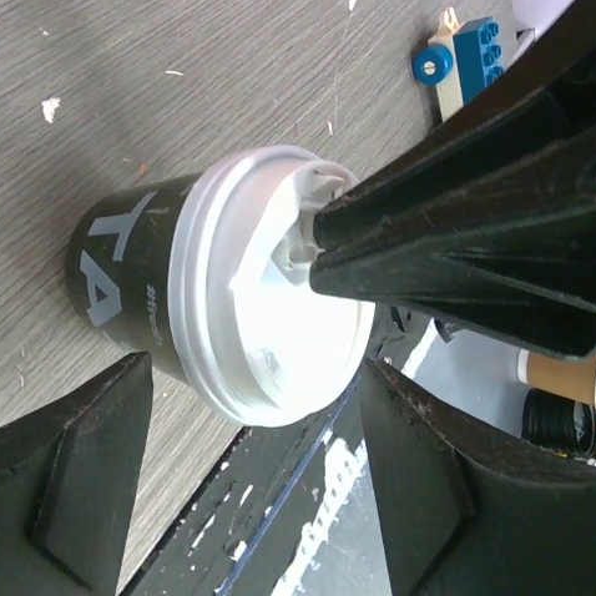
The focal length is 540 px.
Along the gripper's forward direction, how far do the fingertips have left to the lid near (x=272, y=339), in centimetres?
0.7 centimetres ahead.
